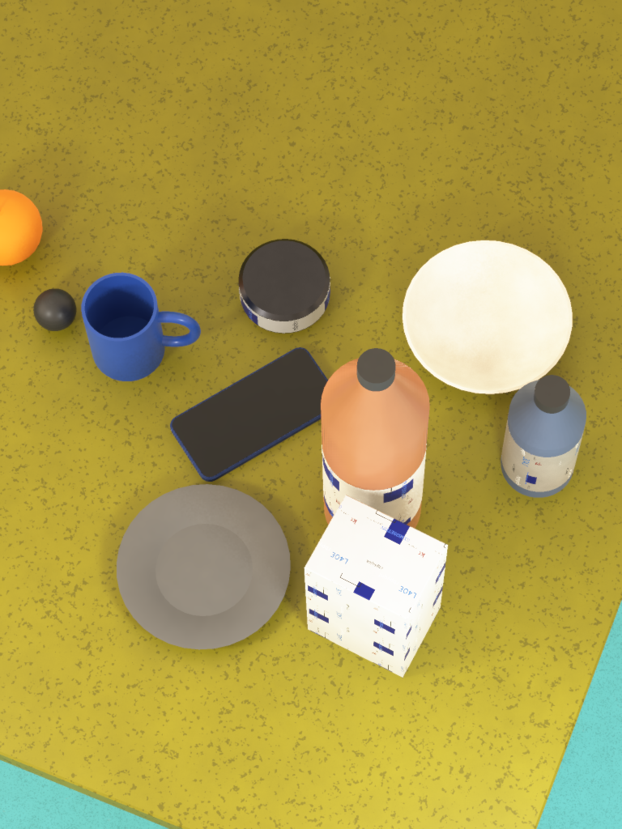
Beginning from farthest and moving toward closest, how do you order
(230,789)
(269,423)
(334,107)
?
1. (334,107)
2. (269,423)
3. (230,789)

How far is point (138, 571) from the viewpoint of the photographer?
198.6 centimetres

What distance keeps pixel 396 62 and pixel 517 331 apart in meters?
0.31

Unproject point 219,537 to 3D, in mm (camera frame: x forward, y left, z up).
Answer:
(2004, 82, -110)

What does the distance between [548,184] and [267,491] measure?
41.2 cm

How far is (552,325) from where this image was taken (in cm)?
206.4

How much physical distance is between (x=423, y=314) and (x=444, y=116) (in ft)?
0.73

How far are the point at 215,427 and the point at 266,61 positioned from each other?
39.7 cm

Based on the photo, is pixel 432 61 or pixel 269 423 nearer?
pixel 269 423

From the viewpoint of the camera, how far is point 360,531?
1.83 meters

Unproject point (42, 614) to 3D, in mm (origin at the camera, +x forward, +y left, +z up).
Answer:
(1983, 238, -177)

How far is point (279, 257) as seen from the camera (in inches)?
81.79

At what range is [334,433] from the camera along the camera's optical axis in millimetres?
1790

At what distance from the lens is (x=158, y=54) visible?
7.236ft

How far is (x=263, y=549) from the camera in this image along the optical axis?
6.538 feet

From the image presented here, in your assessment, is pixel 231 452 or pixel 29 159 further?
pixel 29 159

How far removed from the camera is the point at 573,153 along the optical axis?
215.5 cm
